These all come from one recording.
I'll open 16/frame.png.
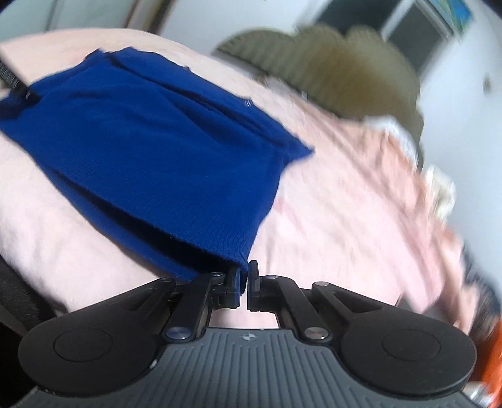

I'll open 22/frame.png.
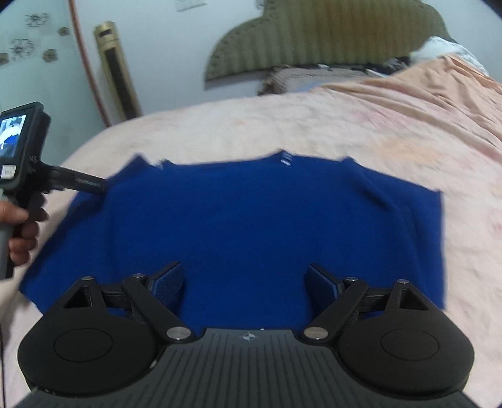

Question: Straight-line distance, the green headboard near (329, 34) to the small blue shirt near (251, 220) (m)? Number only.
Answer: 1.364

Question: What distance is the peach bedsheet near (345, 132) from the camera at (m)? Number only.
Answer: 0.335

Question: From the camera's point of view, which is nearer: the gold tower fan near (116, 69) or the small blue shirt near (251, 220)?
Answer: small blue shirt

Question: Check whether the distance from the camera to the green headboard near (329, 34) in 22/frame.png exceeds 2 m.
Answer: no

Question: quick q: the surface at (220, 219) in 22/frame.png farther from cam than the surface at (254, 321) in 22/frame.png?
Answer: yes

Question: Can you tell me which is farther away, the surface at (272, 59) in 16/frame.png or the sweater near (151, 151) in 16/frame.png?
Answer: surface at (272, 59) in 16/frame.png

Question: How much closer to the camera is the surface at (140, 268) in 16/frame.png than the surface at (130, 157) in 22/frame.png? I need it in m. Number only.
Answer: 0.286

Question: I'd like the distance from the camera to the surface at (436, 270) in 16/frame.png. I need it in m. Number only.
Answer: 0.367

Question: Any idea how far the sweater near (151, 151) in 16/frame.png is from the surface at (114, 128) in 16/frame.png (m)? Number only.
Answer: 0.053

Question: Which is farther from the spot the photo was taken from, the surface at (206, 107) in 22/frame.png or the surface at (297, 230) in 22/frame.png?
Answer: surface at (206, 107) in 22/frame.png

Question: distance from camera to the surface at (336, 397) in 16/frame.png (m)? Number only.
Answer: 0.034

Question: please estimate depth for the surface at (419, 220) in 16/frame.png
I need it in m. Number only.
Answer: 0.500

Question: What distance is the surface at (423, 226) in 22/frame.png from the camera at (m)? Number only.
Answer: 0.162

